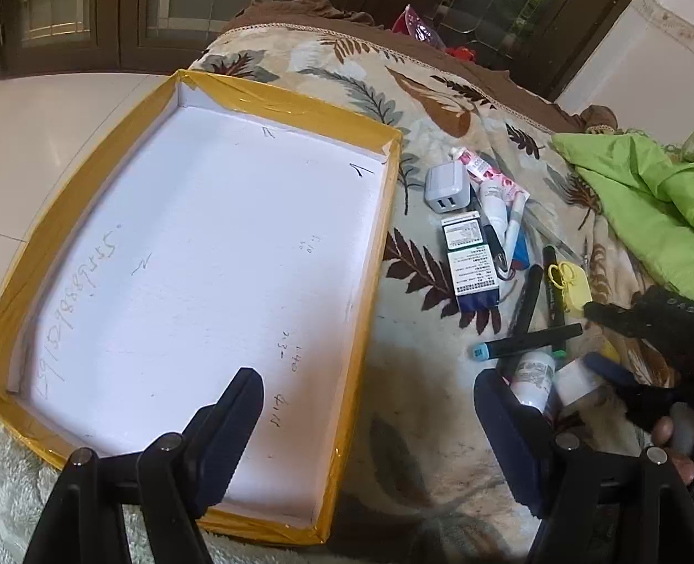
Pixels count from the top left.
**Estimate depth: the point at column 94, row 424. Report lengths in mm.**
About 147 mm.

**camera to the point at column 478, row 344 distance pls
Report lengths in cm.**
I'd say 25.5 cm.

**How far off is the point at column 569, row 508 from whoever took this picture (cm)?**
Close to 4.7 cm.

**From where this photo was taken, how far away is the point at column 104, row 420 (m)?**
That's 0.152 m.

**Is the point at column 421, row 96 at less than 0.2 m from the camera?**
no

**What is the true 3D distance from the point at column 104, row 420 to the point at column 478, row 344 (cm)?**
Straight line: 27.1 cm.

